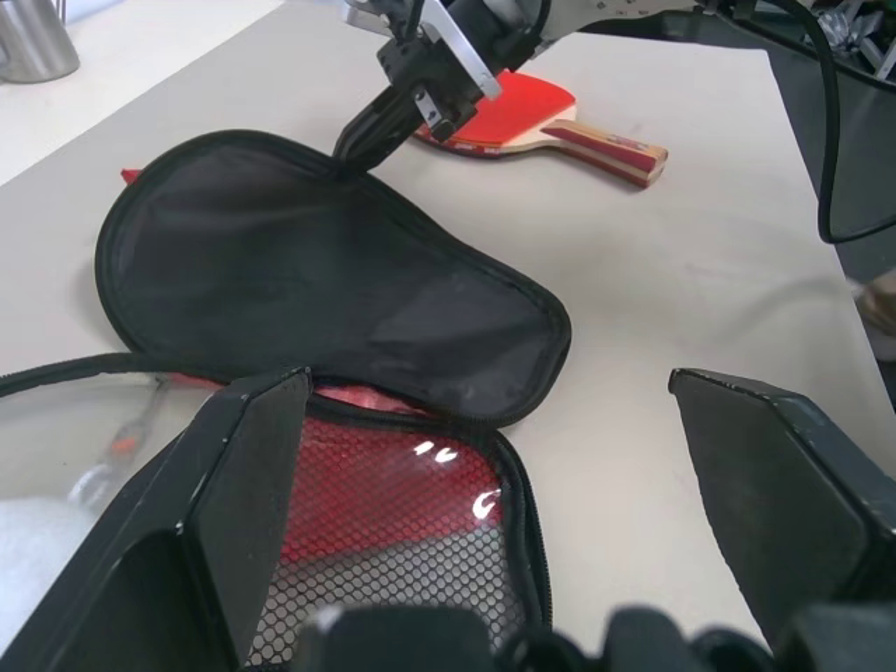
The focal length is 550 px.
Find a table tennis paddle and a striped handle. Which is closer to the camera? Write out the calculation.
Table tennis paddle: pixel (529, 118), depth ~ 45.1 cm
Striped handle: pixel (639, 161), depth ~ 39.9 cm
Depths: 39.9 < 45.1
Closer: striped handle
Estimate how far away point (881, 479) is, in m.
0.063
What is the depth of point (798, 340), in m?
0.303
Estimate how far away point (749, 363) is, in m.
0.291
